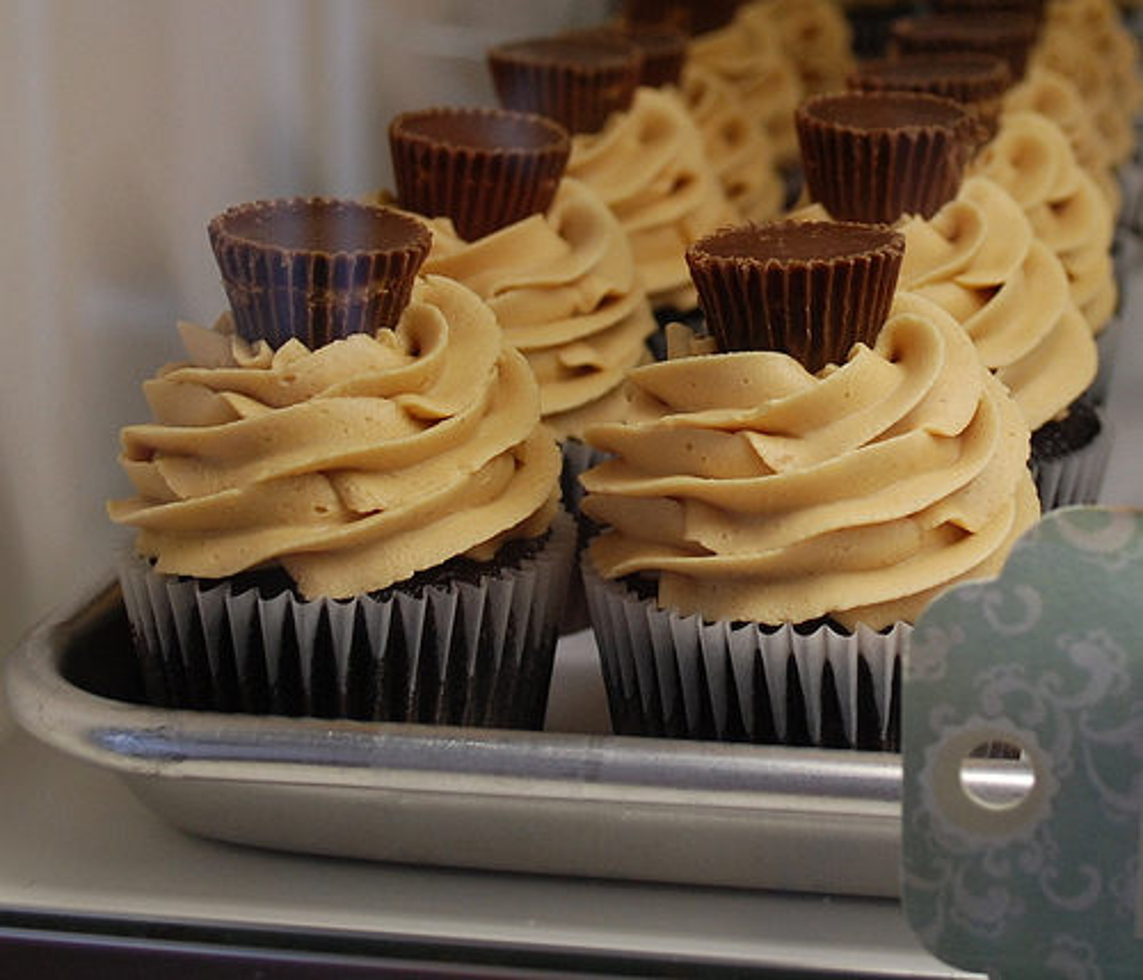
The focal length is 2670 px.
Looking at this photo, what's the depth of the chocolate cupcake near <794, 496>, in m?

About 0.411 meters

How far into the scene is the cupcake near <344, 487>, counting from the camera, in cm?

About 41.8 centimeters

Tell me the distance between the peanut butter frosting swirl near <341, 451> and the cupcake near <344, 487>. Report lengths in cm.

About 0.7 centimeters

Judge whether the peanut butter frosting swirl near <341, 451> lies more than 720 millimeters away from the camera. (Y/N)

N

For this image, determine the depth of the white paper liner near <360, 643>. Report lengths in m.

About 0.423 meters

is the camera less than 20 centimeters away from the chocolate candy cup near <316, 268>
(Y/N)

N

